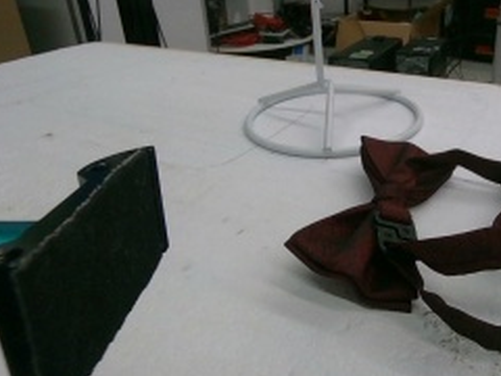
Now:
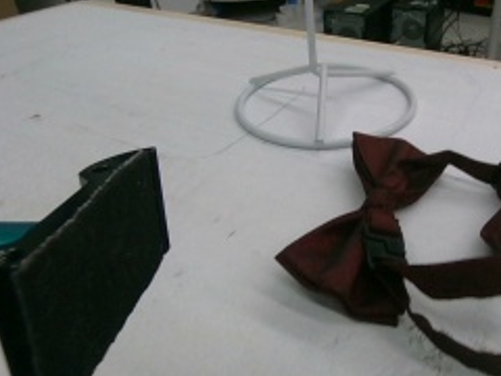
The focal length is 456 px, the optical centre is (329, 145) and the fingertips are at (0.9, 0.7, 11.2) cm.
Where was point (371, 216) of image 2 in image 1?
[382, 207]
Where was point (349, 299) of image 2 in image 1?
[361, 283]
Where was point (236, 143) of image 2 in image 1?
[245, 154]
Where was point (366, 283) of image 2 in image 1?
[378, 269]
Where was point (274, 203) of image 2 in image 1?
[283, 204]
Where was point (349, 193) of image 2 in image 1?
[359, 193]
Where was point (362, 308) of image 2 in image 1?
[374, 293]
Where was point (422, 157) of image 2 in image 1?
[431, 156]
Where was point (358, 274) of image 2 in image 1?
[369, 259]
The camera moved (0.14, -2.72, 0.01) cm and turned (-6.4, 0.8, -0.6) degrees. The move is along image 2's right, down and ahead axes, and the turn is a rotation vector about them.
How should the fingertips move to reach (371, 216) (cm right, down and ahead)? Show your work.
In image 1: (382, 207)
Lens distortion: small
Corrected for the turn = (382, 207) rotated by (6.4, -0.8, 0.6) degrees = (375, 156)
Shift in y = 156 - 216 = -60 px
Pixels from centre = 156 - 145 = 11 px
Depth = (focal length * move down - pixels from centre * move ahead) / shift = (456 * (-2.72) - 11 * 0.01) / (-60) = (-1240.32 - 0.11) / (-60) = -1240.43 / (-60) = 20.7 cm
Right of the camera = (x - centre x) * depth / focal length = (371 - 329) * 20.7 / 456 = 1.9 cm
Down from the camera = (y - centre y) * depth / focal length = (216 - 145) * 20.7 / 456 = 3.2 cm
Offset = (right, down, depth) - fingertips = (1.9, 3.2, 20.7) - (0.9, 0.7, 11.2) = (1.0, 2.5, 9.5) cm
Between the fingers? no
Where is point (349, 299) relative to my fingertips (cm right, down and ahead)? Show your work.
In image 1: (361, 283)
Lens distortion: small
Corrected for the turn = (361, 283) rotated by (6.4, -0.8, 0.6) degrees = (353, 229)
Shift in y = 229 - 299 = -70 px
Pixels from centre = 229 - 145 = 84 px
Depth = (focal length * move down - pixels from centre * move ahead) / shift = (456 * (-2.72) - 84 * 0.01) / (-70) = (-1240.32 - 0.84) / (-70) = -1241.16 / (-70) = 17.7 cm
Right of the camera = (x - centre x) * depth / focal length = (349 - 329) * 17.7 / 456 = 0.8 cm
Down from the camera = (y - centre y) * depth / focal length = (299 - 145) * 17.7 / 456 = 6.0 cm
Offset = (right, down, depth) - fingertips = (0.8, 6.0, 17.7) - (0.9, 0.7, 11.2) = (-0.1, 5.3, 6.5) cm
Between the fingers? no
